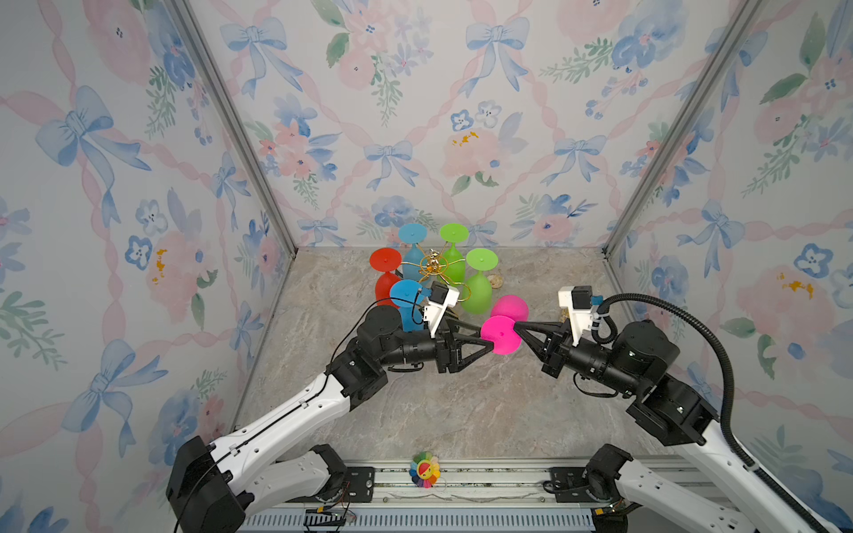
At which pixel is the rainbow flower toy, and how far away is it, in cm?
(424, 470), 76.8 cm
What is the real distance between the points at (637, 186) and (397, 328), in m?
0.974
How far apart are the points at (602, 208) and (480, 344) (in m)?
0.835
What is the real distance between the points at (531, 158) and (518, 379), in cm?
65.2
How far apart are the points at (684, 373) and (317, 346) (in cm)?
103.3
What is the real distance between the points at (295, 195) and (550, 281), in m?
0.904
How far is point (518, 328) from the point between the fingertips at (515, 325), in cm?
0.8
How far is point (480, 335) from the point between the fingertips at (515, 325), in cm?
7.0
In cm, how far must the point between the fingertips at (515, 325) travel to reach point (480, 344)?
7.9
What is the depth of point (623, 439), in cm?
82.5
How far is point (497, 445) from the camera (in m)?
0.817
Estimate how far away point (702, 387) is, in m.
0.842
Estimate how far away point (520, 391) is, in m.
0.898
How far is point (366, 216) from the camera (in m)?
1.162
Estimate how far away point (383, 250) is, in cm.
80.0
